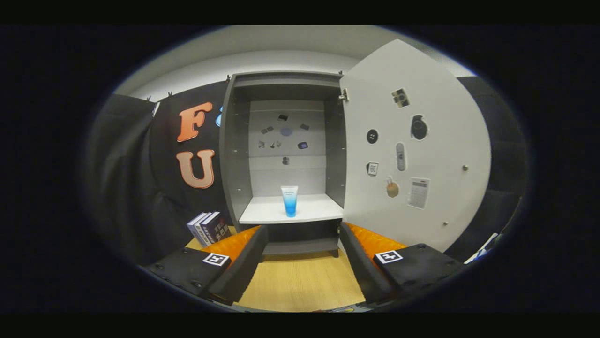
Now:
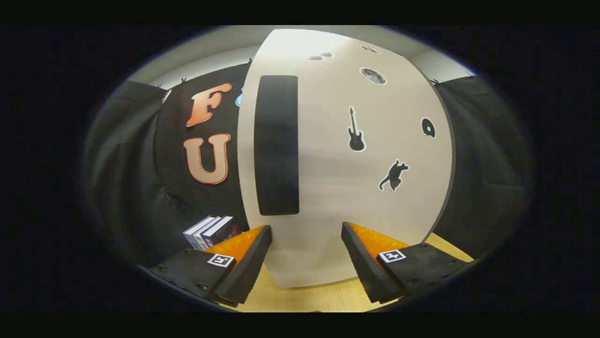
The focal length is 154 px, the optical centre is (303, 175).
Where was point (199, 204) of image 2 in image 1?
[192, 205]
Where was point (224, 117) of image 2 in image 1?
[207, 135]
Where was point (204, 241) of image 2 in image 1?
[202, 228]
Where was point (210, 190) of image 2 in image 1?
[200, 193]
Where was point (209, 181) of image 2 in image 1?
[199, 186]
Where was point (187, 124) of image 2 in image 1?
[178, 139]
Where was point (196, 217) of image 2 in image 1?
[190, 215]
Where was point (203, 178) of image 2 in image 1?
[195, 183]
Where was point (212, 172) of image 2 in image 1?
[201, 179]
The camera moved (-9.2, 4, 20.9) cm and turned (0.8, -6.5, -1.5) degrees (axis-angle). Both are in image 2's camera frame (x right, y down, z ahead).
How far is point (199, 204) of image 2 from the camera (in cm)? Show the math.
Same point in image 1: (192, 205)
Lens distortion: too large to triangulate
Depth: about 65.1 cm
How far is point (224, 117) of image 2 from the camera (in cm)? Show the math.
Same point in image 1: (207, 135)
Lens distortion: too large to triangulate
Depth: about 60.9 cm
